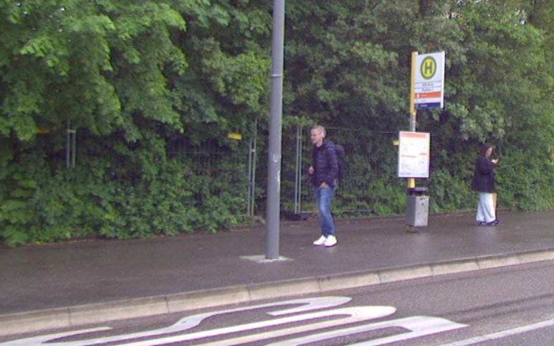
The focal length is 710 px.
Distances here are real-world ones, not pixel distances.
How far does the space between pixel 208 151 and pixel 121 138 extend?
1.74m

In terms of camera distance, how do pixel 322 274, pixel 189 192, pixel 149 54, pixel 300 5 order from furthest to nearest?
1. pixel 300 5
2. pixel 189 192
3. pixel 149 54
4. pixel 322 274

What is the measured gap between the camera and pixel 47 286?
8119mm

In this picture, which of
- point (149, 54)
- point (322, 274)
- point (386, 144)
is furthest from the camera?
point (386, 144)

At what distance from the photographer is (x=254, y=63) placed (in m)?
13.4

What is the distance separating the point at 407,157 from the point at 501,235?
88.6 inches

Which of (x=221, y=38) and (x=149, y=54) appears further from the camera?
(x=221, y=38)

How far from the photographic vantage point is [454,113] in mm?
17673

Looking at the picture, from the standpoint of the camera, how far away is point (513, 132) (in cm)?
1847

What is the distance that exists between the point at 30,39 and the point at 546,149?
1541 cm

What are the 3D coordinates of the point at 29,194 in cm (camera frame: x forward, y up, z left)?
(1204, -32, 389)

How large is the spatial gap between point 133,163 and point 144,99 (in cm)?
244

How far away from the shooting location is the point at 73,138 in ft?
42.3

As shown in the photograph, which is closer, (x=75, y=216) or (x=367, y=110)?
(x=75, y=216)

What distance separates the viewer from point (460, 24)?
1725cm

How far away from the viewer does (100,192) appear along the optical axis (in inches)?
497

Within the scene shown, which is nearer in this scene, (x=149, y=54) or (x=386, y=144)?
(x=149, y=54)

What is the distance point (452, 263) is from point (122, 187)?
6.29 meters

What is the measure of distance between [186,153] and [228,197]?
1153 mm

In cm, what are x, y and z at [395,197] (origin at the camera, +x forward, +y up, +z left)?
(1673, -57, -282)

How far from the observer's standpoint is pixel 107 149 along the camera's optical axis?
13491mm

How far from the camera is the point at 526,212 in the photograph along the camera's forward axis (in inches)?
710

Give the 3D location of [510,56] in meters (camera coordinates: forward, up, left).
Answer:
(17.60, 2.89, -5.97)
